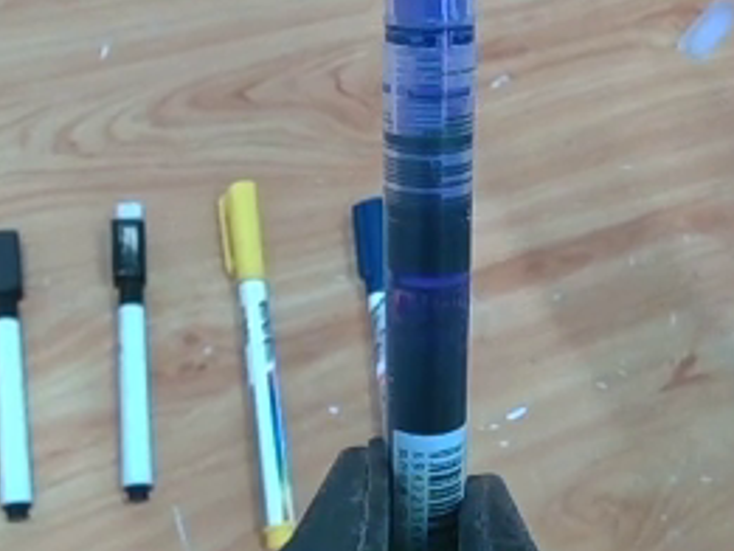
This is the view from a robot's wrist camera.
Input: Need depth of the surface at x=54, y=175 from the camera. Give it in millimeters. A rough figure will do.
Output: 427 millimetres
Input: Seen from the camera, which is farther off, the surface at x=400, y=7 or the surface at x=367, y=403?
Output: the surface at x=367, y=403
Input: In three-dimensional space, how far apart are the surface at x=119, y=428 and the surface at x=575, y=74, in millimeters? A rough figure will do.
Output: 252 millimetres
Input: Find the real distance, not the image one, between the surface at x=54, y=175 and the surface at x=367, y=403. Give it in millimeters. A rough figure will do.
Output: 147 millimetres
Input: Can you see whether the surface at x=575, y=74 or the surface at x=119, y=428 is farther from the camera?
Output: the surface at x=575, y=74
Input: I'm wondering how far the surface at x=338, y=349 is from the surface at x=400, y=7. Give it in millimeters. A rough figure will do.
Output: 310 millimetres
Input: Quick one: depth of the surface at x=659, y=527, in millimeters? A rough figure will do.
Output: 406 millimetres
